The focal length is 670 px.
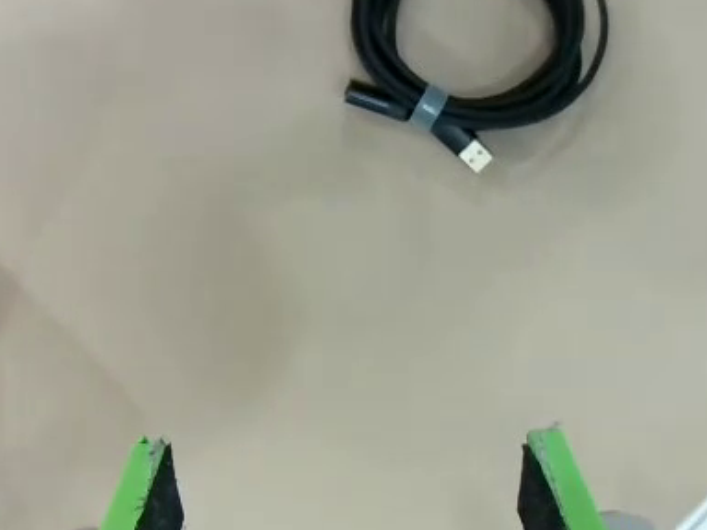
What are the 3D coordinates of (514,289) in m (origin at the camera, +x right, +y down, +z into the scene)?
(0.082, 0.012, 0.332)

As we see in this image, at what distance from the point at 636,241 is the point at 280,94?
199mm

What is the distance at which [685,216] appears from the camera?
33.5cm

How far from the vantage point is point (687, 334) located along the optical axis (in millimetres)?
339

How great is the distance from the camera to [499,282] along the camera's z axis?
0.331 metres

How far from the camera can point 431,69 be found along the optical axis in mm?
323

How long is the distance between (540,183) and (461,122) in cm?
5.5

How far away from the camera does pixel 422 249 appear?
12.90 inches

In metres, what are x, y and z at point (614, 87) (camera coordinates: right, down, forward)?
(0.138, -0.095, 0.329)

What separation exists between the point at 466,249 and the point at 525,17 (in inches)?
4.96

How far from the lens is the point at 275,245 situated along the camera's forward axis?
32.4 cm

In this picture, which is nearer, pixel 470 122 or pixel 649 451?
pixel 470 122

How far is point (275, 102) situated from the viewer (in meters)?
0.320

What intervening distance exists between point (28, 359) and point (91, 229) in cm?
7.8

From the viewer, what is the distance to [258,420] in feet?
1.075

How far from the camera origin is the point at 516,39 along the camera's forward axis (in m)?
0.325

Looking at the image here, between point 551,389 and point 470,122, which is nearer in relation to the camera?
point 470,122

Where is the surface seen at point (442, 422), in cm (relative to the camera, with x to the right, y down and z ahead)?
(4.6, 8.0, 33.3)

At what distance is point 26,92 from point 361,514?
0.282m

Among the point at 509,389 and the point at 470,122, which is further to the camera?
the point at 509,389

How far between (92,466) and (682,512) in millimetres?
337
